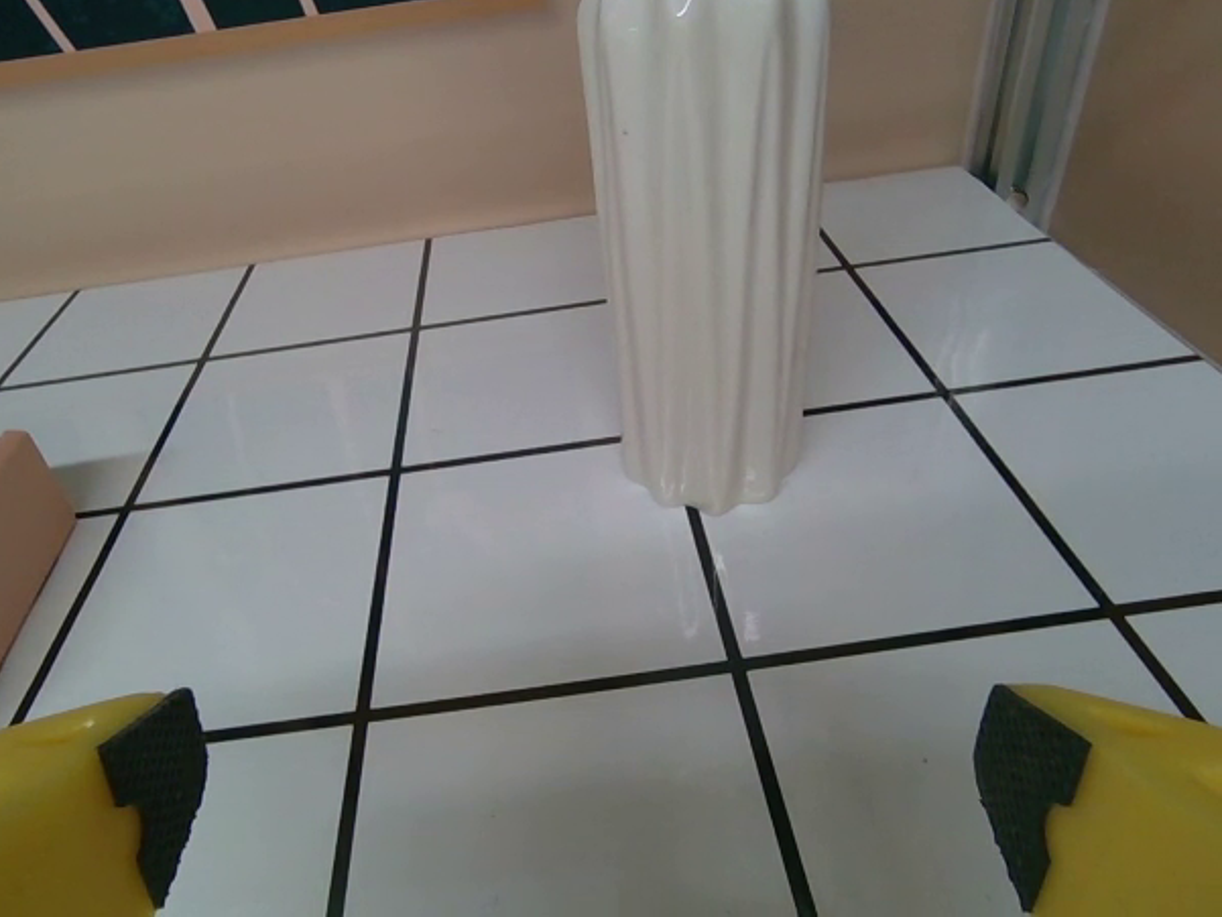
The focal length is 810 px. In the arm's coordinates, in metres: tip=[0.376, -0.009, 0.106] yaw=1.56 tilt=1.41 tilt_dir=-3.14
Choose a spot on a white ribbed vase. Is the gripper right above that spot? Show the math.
White ribbed vase: at (704, 33)
Going straight down, the gripper lands: below the image
Error right in the image ≈ 0.033 m
Error up in the image ≈ 0.128 m
Image right, in the arm's axes = (cos(yaw), sin(yaw)) = (cos(1.56), sin(1.56)) = (0.011, 1.000)
Image up, in the arm's axes = (-sin(yaw), cos(yaw)) = (-1.000, 0.011)
Move = error right · image right + error up · image up = 0.033 · (0.011, 1.000) + 0.128 · (-1.000, 0.011) = (-0.128, 0.034) m
Target = tip + move = (0.376, -0.009) + (-0.128, 0.034) = (0.248, 0.025) m
Distance to move = √((-0.128)² + 0.034²) = 0.132 m
Lined up (within 0.02 m)? 0.132 ≥ 0.02, so no
